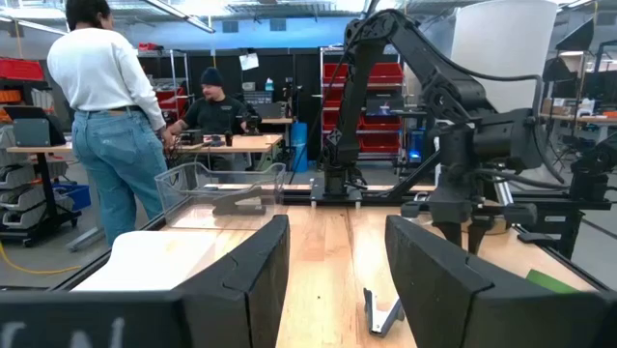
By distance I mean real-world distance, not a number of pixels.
The spot at (505, 279) lies at a distance from the spot at (129, 255) of about 18.3 inches.
In the comparison between the spot at (455, 75) and the spot at (9, 220), the closer to the camera is the spot at (455, 75).
Seen from the camera, the spot at (33, 43) lies at a depth of 174.4 inches.
Measured from the camera, the closer of the spot at (324, 309) and the spot at (565, 39) is the spot at (324, 309).
The distance from the spot at (565, 39) to the spot at (324, 309) is 178.1 inches.
Along the camera's viewing axis, the spot at (505, 279) is 2.4 inches out.
From the viewpoint of this photo, the spot at (129, 255) is 16.6 inches away.
